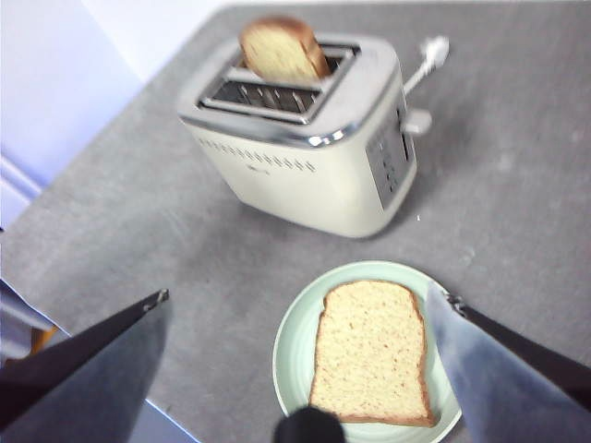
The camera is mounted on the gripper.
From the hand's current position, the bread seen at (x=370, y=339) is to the right.
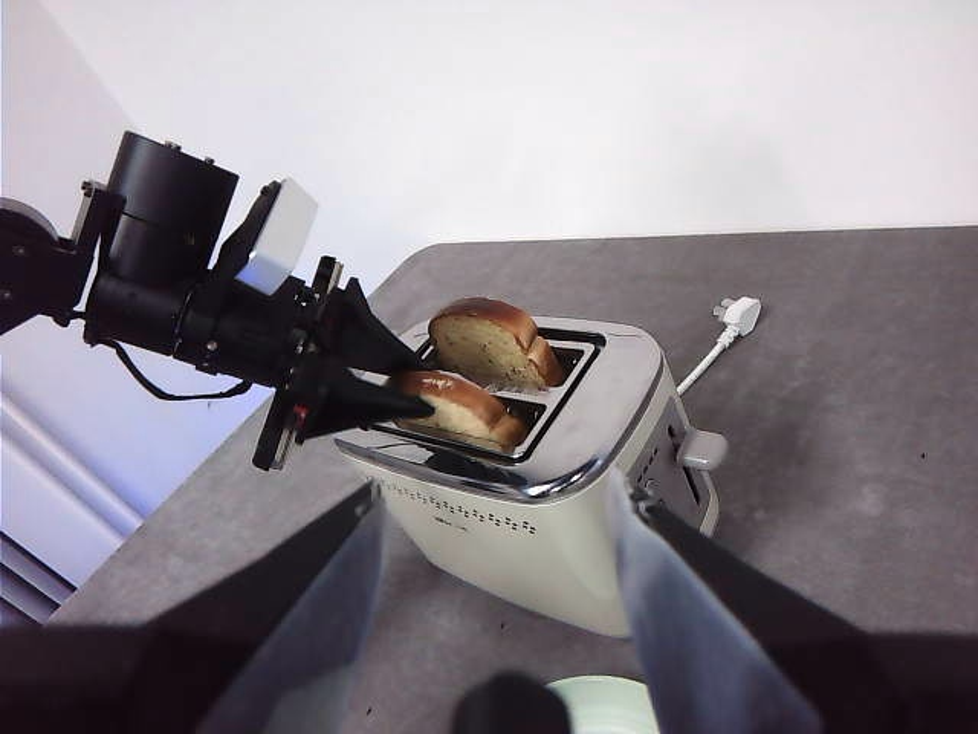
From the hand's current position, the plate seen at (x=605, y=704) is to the right.
